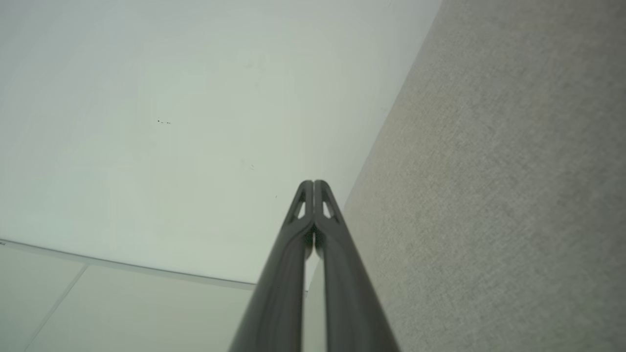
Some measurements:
the surface at <328, 131>/the surface at <488, 112> closer to camera - the surface at <488, 112>
the surface at <399, 315> range from camera - 23.6 cm
Euclidean the surface at <399, 315>–the surface at <503, 168> - 17.1 cm
deeper of the surface at <503, 168> and the surface at <156, 217> - the surface at <156, 217>
the surface at <487, 270> camera distance - 15.6 cm
range the surface at <328, 131> to the surface at <487, 270> - 52.3 cm
the surface at <419, 90> depth - 28.8 cm
